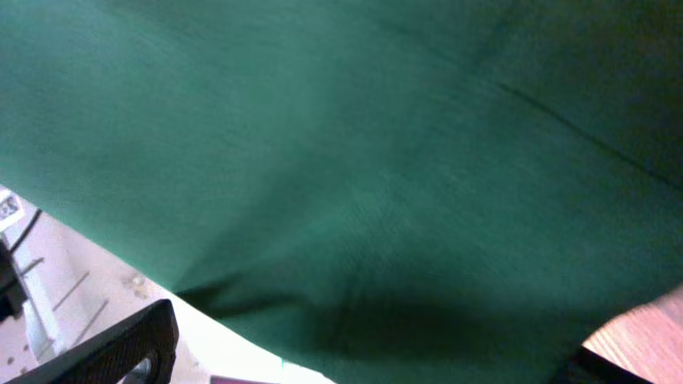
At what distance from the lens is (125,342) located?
7.1 centimetres

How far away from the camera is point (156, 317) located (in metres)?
0.08

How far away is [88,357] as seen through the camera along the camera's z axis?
0.06 metres

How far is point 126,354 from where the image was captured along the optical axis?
7.1 cm

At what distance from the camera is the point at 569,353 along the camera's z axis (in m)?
0.07

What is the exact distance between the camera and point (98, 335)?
0.07 m

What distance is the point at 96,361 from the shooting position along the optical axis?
0.206ft

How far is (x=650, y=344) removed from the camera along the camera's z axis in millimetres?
186

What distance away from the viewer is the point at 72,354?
0.06 m
